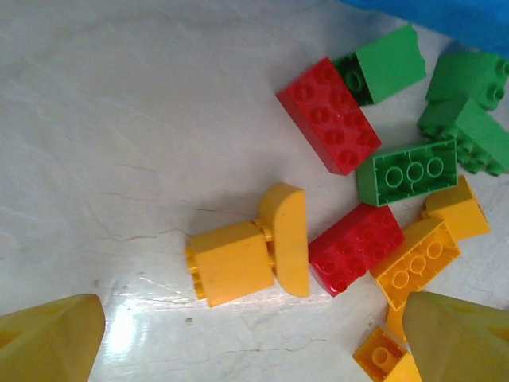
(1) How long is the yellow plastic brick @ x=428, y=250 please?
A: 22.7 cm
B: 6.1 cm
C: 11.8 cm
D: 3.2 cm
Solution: B
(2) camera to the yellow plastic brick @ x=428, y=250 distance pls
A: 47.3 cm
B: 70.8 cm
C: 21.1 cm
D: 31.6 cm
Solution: C
